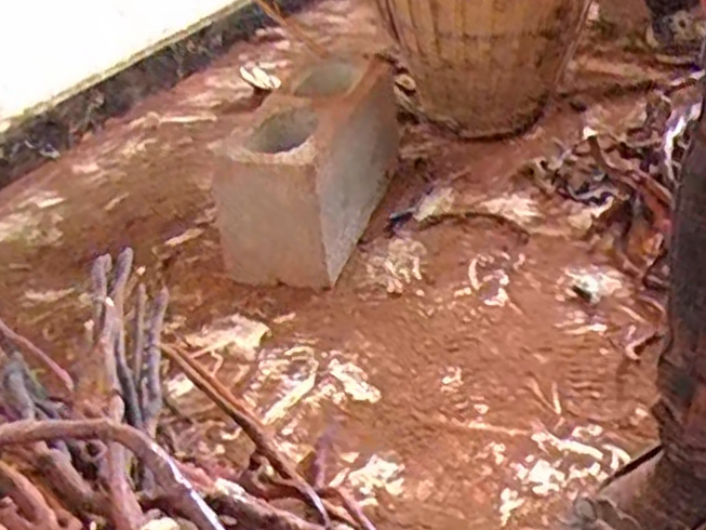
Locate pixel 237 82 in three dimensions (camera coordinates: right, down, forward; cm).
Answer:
(-30.2, -47.5, 203.9)

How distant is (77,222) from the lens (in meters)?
1.431

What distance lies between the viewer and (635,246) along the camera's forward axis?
107.0 centimetres

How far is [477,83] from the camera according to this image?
4.505ft

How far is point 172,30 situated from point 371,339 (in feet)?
4.588

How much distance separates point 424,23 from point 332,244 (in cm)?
48.8

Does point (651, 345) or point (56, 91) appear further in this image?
point (56, 91)

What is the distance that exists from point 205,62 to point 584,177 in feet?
4.237

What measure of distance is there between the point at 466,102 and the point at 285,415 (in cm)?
76.4

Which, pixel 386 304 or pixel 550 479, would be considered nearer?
pixel 550 479

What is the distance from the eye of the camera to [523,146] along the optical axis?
1530 millimetres

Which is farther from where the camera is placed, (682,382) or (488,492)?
(488,492)

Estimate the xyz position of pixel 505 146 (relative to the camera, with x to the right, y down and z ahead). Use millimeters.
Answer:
(282, -219, 1442)

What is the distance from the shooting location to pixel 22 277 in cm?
121.2

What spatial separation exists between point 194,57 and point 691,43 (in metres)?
1.266

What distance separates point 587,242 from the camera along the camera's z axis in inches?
43.55

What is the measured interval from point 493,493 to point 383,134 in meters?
0.702

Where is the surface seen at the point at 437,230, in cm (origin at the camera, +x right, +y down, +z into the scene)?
(13.0, -5.2, 120.2)

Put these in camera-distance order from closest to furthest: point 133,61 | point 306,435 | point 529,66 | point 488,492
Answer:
point 488,492 → point 306,435 → point 529,66 → point 133,61

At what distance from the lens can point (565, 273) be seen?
105.1 cm

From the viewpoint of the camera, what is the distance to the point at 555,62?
1.341m

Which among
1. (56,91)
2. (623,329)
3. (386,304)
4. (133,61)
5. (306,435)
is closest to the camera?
(306,435)

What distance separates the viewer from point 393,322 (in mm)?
1013
